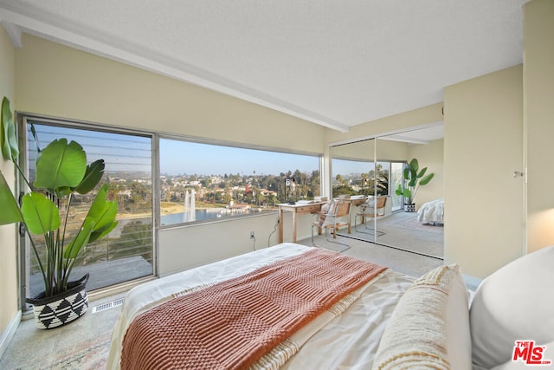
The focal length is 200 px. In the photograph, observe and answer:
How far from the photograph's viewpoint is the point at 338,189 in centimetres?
487

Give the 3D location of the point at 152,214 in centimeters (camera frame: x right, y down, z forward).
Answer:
(-159, 38, 257)

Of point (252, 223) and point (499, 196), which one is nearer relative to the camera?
point (499, 196)

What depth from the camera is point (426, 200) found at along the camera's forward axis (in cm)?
403

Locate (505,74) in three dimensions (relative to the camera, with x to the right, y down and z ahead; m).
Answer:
(2.60, -1.25, 2.27)

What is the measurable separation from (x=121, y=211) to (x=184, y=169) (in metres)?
0.90

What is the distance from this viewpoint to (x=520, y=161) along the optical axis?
2.23 metres

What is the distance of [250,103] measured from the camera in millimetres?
3479

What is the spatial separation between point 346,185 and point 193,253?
3568 mm

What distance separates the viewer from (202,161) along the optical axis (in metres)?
3.06

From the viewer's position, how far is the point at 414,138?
3.80 m

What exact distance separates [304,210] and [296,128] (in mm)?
1746

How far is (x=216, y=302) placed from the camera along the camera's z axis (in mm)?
1040

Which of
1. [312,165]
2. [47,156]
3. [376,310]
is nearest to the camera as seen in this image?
[376,310]

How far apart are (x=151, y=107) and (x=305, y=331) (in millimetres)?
2842

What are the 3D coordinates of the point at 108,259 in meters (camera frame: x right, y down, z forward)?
(-1.95, 0.86, 2.31)

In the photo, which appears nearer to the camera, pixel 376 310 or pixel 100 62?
pixel 376 310

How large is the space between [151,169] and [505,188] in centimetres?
429

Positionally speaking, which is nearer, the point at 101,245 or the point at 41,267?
the point at 41,267

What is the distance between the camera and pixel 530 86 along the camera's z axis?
1.42 meters

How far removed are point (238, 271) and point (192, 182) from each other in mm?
1915

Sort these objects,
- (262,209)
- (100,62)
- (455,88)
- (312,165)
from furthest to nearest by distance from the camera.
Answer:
(312,165) → (262,209) → (455,88) → (100,62)

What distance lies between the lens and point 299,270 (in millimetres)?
1421
